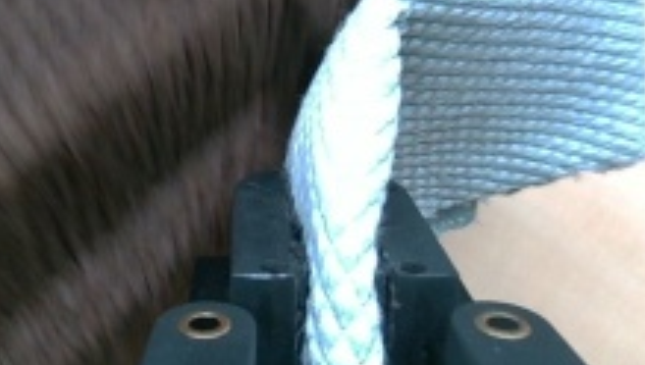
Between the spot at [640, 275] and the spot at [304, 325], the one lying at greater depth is the spot at [640, 275].
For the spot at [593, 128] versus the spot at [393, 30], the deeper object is the spot at [593, 128].
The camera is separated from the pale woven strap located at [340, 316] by 0.079 m.
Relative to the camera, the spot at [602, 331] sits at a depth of 0.202 m.
